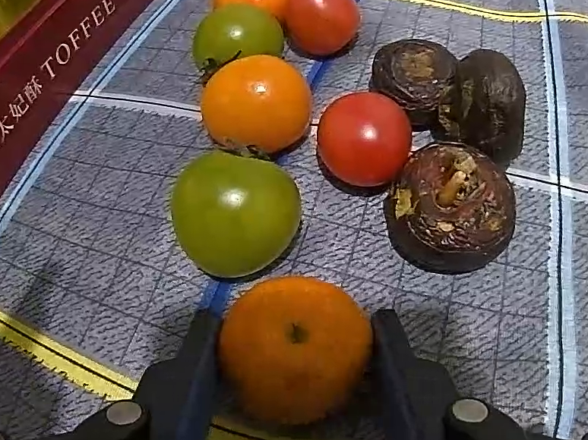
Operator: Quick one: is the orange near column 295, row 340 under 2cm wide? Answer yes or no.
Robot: no
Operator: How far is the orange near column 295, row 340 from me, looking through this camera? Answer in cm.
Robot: Estimated at 9.9cm.
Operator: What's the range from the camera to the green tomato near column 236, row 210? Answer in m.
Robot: Roughly 0.122m.
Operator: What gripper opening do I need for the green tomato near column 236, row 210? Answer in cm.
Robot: That'd be about 3.6cm.
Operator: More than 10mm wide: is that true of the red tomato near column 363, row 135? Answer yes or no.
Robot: yes
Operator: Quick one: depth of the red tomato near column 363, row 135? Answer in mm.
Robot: The depth is 139mm.
